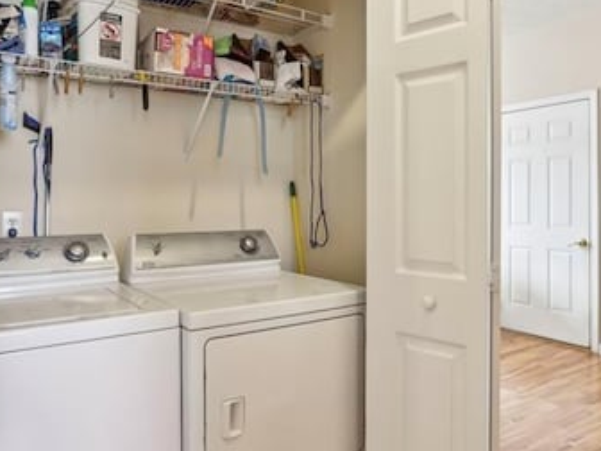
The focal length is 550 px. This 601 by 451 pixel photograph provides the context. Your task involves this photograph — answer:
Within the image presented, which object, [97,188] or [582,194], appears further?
[582,194]

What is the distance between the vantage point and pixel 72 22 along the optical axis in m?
1.79

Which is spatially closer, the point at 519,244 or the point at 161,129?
the point at 161,129

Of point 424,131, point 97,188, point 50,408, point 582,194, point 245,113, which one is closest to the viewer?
point 50,408

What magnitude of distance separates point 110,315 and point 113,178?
2.67ft

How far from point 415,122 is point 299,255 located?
105 cm

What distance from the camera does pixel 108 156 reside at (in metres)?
2.05

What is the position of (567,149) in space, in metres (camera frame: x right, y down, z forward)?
(2.09, -0.61, 4.43)

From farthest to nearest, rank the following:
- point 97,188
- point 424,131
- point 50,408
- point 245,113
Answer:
point 245,113, point 97,188, point 424,131, point 50,408

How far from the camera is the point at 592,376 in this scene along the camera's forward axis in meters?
3.85

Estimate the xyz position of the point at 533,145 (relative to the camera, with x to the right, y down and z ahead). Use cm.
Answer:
(193, -67, 468)

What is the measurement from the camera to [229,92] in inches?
84.0

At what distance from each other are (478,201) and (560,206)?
3.42 metres

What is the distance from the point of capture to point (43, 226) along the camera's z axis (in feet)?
6.27

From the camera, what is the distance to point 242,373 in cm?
157

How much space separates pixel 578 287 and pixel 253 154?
126 inches

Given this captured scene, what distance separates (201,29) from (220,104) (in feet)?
1.08

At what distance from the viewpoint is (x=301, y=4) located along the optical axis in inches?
98.3

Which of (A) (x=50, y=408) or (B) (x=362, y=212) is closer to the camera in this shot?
(A) (x=50, y=408)

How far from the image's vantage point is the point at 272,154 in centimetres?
249

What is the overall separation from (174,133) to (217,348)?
104 centimetres

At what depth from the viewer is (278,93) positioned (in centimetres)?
223

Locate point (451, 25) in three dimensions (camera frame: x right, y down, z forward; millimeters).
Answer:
(410, -549, 1506)
